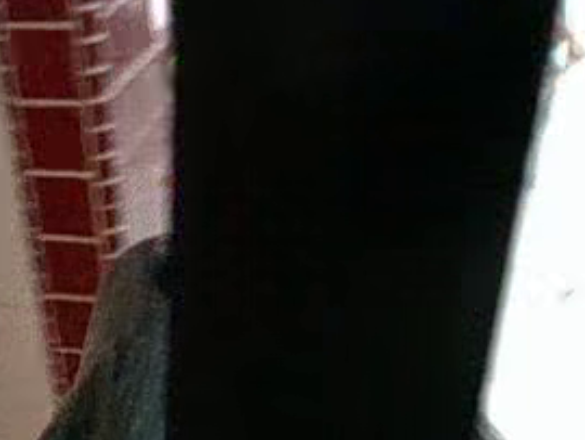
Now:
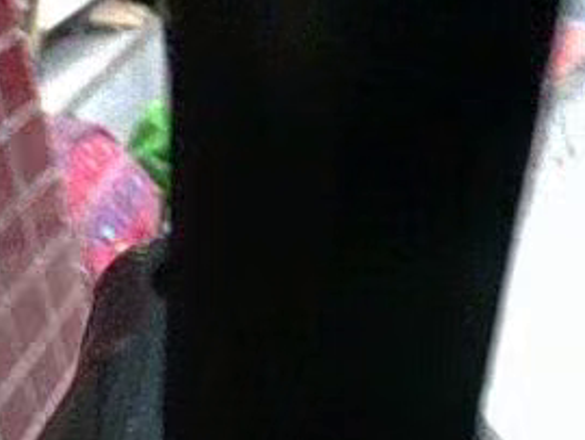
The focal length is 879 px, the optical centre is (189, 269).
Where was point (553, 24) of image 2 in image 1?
on the gripper
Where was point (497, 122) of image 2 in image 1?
on the gripper
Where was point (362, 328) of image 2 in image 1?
on the gripper
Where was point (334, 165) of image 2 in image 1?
on the gripper
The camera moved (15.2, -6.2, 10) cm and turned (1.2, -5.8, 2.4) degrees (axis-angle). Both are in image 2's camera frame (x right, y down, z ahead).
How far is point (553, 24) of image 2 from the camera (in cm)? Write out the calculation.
Same point in image 1: it moves with the camera, so can't triangulate
Estimated depth: about 4.8 cm
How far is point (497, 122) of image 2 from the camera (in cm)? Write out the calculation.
Same point in image 1: it moves with the camera, so can't triangulate
Estimated depth: about 4.9 cm
